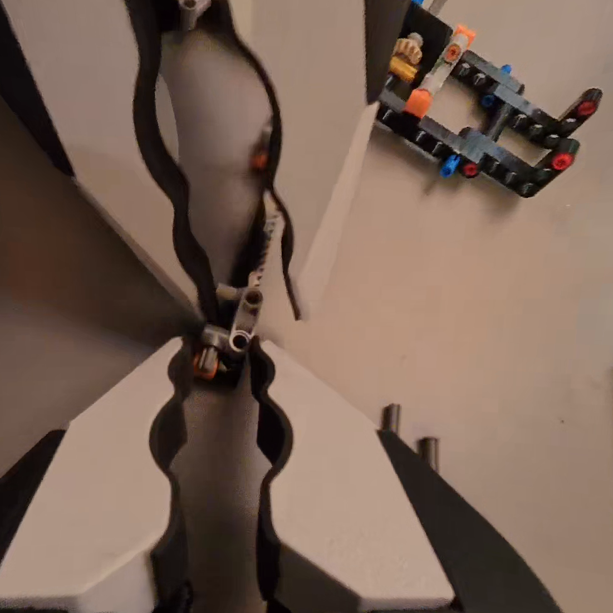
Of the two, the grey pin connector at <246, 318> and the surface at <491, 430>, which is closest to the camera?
grey pin connector at <246, 318>
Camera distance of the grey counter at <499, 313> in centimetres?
19.5
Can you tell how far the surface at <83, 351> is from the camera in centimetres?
13.9
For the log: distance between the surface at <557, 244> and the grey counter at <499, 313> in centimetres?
4.5
